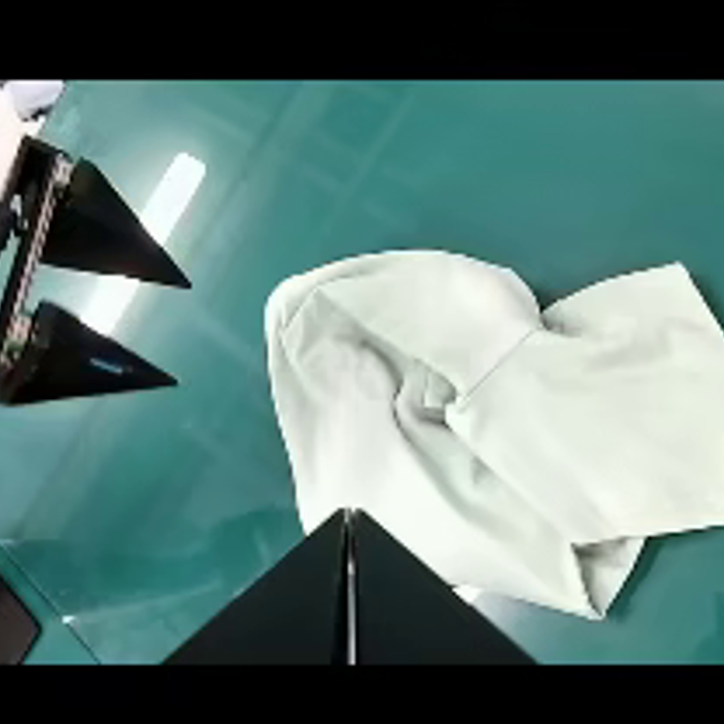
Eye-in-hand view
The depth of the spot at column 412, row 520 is 57 centimeters.
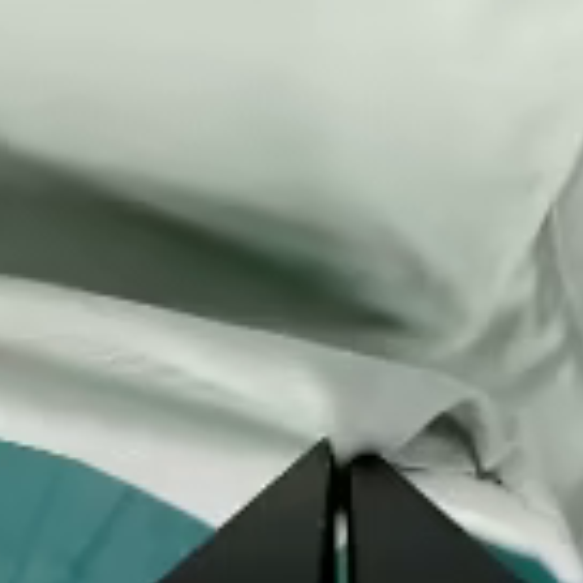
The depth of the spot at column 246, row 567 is 12 centimeters.
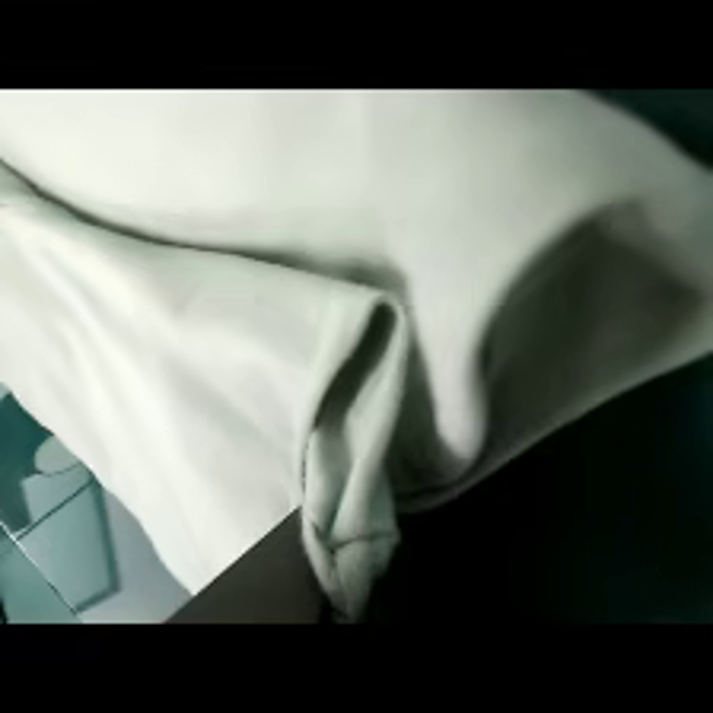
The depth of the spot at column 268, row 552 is 13 centimeters.
